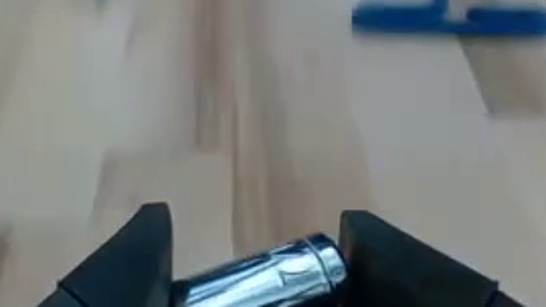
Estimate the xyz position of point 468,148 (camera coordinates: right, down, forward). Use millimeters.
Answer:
(64, -2, 229)

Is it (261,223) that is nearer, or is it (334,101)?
(261,223)

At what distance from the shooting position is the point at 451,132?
233 millimetres

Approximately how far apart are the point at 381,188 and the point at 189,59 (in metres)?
0.095

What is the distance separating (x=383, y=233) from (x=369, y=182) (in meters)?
0.122

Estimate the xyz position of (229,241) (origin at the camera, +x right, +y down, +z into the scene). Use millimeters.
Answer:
(-14, 26, 198)

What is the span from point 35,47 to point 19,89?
28 millimetres

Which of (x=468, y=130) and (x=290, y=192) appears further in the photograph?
(x=468, y=130)

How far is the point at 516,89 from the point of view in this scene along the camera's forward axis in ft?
0.822

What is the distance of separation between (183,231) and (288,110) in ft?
0.214

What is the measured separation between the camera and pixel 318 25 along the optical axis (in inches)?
10.92

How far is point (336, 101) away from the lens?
0.798 feet

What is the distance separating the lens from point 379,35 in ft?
0.895

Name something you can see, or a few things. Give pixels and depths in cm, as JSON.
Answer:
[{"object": "blue T-handle key", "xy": [439, 17], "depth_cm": 27.9}]

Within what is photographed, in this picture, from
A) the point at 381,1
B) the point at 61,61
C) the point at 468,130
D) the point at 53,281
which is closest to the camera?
the point at 53,281

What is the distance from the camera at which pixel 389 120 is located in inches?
9.35

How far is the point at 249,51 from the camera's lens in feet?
0.867

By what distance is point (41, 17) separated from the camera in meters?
0.279
